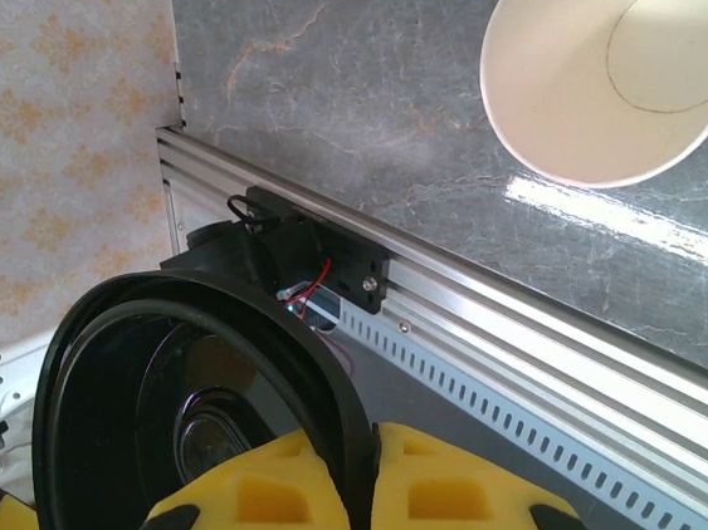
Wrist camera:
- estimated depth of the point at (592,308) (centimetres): 31.6
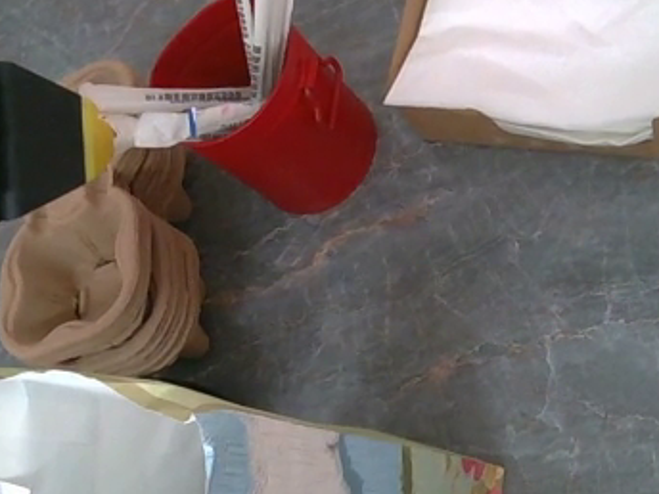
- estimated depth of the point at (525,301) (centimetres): 41.9
